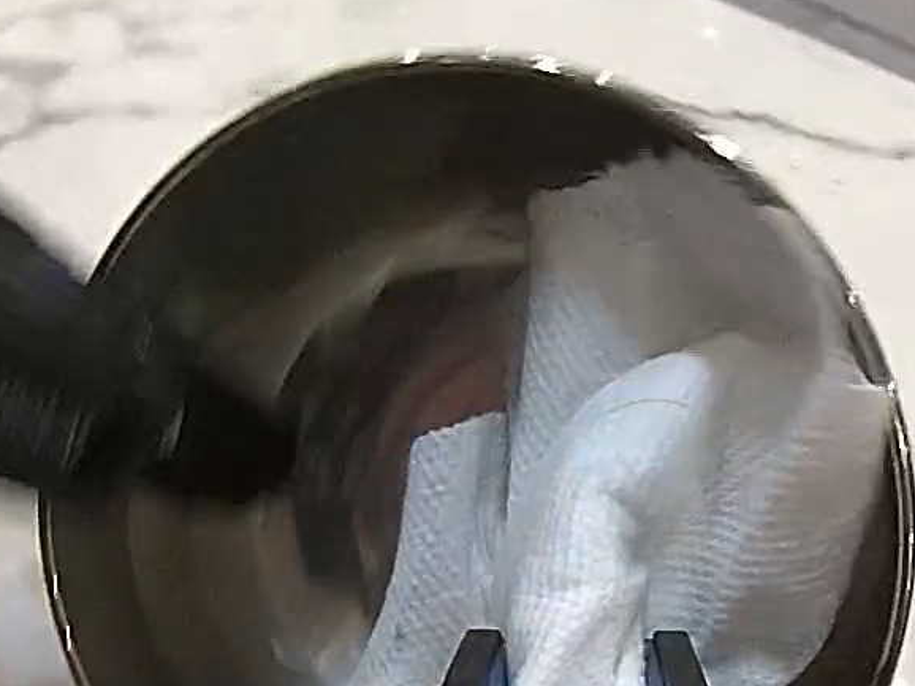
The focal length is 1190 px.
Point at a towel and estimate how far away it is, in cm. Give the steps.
Location: (687, 447)
Edges: (401, 538), (831, 625)
Size in the image = √((831 - 401)² + (625 - 538)²) = 439 px
Actual size ≈ 5.0 cm
Distance from the camera = focal length · actual size / size in the image = 1190 · 5.0 / 439 = 13.6 cm
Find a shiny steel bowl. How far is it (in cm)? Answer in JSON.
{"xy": [336, 247], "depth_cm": 13.0}
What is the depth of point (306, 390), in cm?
13.6
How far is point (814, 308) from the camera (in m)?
0.120
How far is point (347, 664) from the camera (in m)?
0.139
